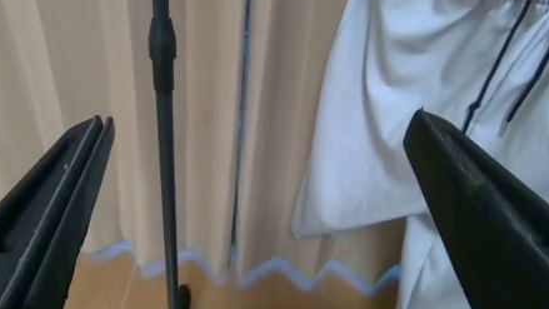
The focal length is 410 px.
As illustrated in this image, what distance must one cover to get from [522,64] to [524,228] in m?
0.416

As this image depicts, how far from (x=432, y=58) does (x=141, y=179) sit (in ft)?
2.172

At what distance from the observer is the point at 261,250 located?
3.717 feet

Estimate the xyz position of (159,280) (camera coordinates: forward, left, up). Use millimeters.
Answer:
(1126, 329, -356)

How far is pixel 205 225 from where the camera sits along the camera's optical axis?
1.088 m

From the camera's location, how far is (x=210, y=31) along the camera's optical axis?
0.753m

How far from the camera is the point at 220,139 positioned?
2.895 feet

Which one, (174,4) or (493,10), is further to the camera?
(174,4)

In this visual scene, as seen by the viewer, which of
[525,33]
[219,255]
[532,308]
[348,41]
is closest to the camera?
[532,308]

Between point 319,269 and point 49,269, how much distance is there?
1108 mm

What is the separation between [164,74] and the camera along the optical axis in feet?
1.607

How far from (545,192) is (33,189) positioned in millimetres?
531

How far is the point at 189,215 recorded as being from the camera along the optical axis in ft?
3.636

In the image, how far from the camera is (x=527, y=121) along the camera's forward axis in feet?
1.536

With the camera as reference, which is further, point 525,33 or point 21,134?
point 21,134

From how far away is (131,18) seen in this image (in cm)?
69.1

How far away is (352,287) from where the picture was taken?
1186mm

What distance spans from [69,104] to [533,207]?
87.1 cm

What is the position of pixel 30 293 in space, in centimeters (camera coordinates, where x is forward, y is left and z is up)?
(8.8, 5.7, -3.2)

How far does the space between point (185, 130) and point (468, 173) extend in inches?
33.24

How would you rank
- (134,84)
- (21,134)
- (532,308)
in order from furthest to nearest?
1. (21,134)
2. (134,84)
3. (532,308)

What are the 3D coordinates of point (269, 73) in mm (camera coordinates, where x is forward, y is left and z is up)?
(769, 14, 155)

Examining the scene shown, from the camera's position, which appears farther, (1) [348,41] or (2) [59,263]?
(1) [348,41]
